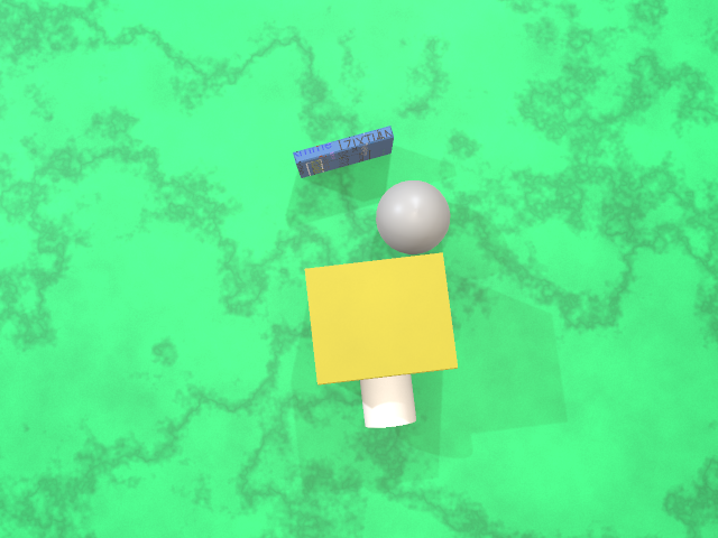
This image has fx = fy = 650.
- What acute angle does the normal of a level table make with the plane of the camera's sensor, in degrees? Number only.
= 84
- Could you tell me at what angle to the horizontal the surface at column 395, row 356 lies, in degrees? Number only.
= 0
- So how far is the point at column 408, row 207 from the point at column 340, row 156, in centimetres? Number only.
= 5.4
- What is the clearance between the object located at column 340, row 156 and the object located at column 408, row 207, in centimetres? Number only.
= 2.4
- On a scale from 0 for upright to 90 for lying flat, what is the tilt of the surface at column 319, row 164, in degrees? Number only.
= 0
